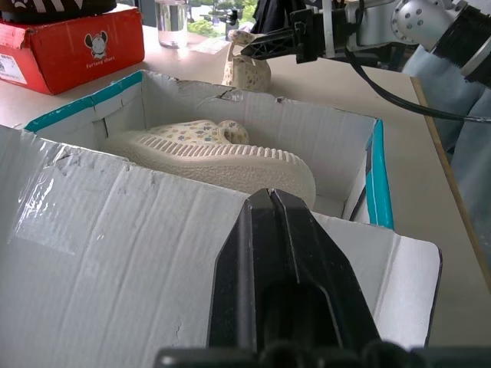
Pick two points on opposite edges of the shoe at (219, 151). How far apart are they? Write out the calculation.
Actual span ≈ 13.9 cm
Edge pixels: (134, 131), (312, 174)
Span in the image = √((312 - 134)² + (174 - 131)²) = 183 px
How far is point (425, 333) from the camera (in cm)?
10.2
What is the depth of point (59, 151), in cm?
15.3
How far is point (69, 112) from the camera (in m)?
0.207
